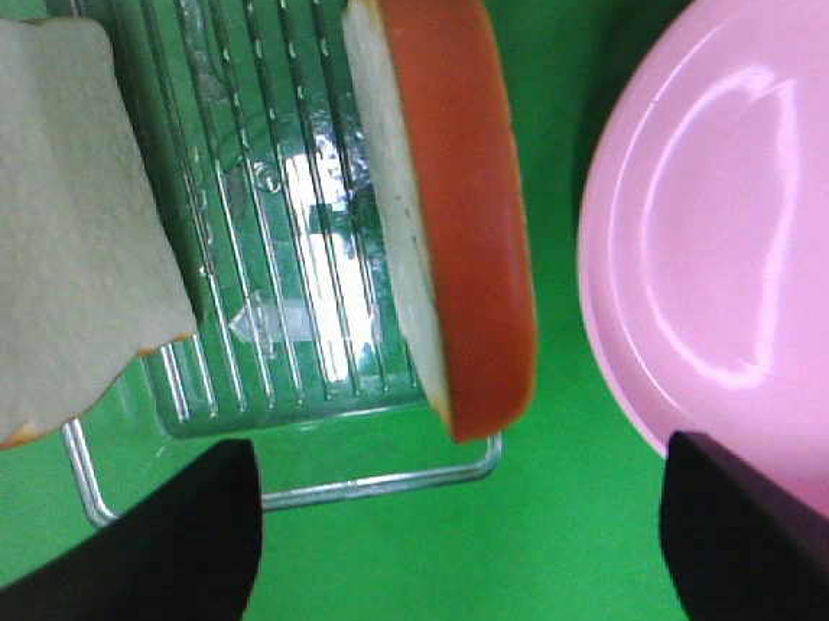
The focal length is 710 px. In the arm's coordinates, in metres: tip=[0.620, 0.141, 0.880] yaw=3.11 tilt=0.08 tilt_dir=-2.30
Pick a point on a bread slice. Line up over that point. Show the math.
Bread slice: pixel (91, 286)
Spot straight below the gripper: (452, 435)
Gap right in the image ≈ -0.096 m
Gap up in the image ≈ 0.007 m
Image right, in the arm's axes = (cos(yaw), sin(yaw)) = (cos(3.11), sin(3.11)) = (-1.000, 0.032)
Image up, in the arm's axes = (-sin(yaw), cos(yaw)) = (-0.032, -1.000)
Move = gap right × image right + gap up × image up = -0.096 × (-1.000, 0.032) + 0.007 × (-0.032, -1.000) = (0.096, -0.010) m
Target = tip + move = (0.620, 0.141) + (0.096, -0.010) = (0.716, 0.131) m
Length of the move = √(0.096² + (-0.010)²) = 0.097 m
Already lined up (within 0.02 m)? 0.097 ≥ 0.02, so no
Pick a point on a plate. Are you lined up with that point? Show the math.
Plate: pixel (753, 237)
Spot straight below the gripper: (452, 435)
Gap right in the image ≈ 0.116 m
Gap up in the image ≈ 0.013 m
Image right, in the arm's axes = (cos(yaw), sin(yaw)) = (cos(3.11), sin(3.11)) = (-1.000, 0.032)
Image up, in the arm's axes = (-sin(yaw), cos(yaw)) = (-0.032, -1.000)
Move = gap right × image right + gap up × image up = 0.116 × (-1.000, 0.032) + 0.013 × (-0.032, -1.000) = (-0.116, -0.009) m
Target = tip + move = (0.620, 0.141) + (-0.116, -0.009) = (0.504, 0.132) m
Length of the move = √((-0.116)² + (-0.009)²) = 0.116 m
Lined up (within 0.02 m)? 0.116 ≥ 0.02, so no
